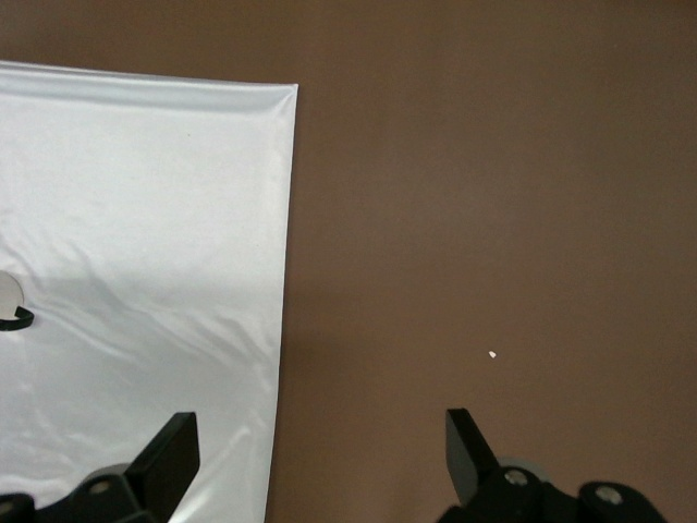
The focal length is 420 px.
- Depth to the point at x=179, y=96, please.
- 58.8cm
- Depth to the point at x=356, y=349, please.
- 60.3cm
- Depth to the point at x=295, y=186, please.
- 59.3cm
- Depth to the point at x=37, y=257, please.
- 60.6cm
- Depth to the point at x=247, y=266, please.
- 60.0cm
